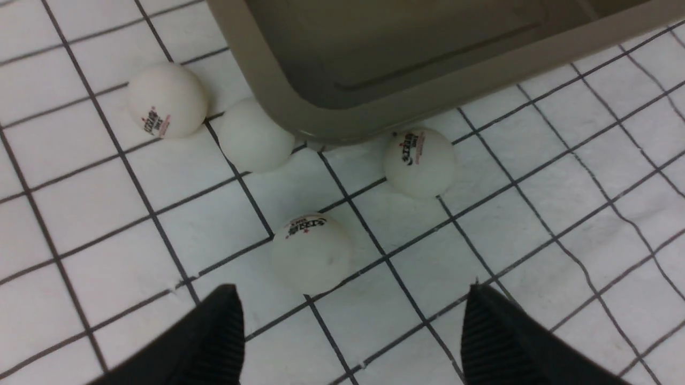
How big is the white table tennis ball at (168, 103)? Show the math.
Physical span ≈ 3.8 cm
Edges: (168, 62), (168, 137)
Span in pixels = 137 - 62 = 75 px
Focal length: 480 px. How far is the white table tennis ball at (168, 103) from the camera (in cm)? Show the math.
Distance = focal length · physical span / span in pixels = 480 · 3.8 / 75 = 24.3 cm
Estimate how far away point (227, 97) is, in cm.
28.6
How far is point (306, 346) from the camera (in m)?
0.240
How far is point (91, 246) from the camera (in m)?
0.242
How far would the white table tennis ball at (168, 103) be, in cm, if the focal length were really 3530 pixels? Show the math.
Distance = focal length · physical span / span in pixels = 3530 · 3.8 / 75 = 178.9 cm
